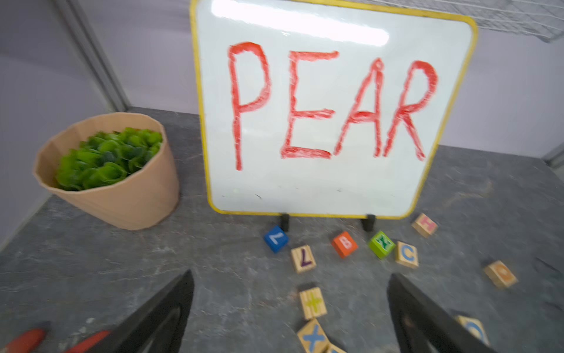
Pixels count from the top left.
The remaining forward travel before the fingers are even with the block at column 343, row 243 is 17.9 cm.
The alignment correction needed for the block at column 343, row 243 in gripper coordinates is 9.9 cm to the right and 15.3 cm down.
